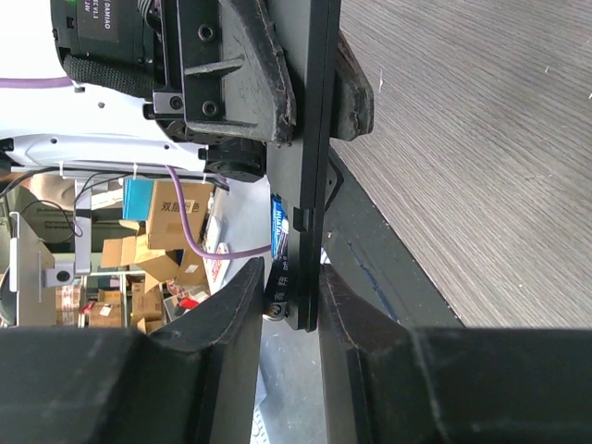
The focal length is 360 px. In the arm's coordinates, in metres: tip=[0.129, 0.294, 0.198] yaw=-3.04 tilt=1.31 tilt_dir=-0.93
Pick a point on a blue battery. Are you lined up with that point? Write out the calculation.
Blue battery: pixel (280, 245)
Spot straight below the gripper: (542, 264)
Gap right in the image ≈ 0.014 m (measured in the arm's xy plane; from this camera angle, the point appears left of the landing spot)
Gap up in the image ≈ 0.008 m
Image right, in the arm's axes = (cos(yaw), sin(yaw)) = (cos(-3.04), sin(-3.04)) = (-0.995, -0.101)
Image up, in the arm's axes = (-sin(yaw), cos(yaw)) = (0.101, -0.995)
Move = gap right · image right + gap up · image up = 0.014 · (-0.995, -0.101) + 0.008 · (0.101, -0.995) = (-0.013, -0.009) m
Target = tip + move = (0.129, 0.294) + (-0.013, -0.009) = (0.116, 0.285) m
Length of the move = √((-0.013)² + (-0.009)²) = 0.016 m
Lined up (within 0.02 m)? 0.016 < 0.02, so yes
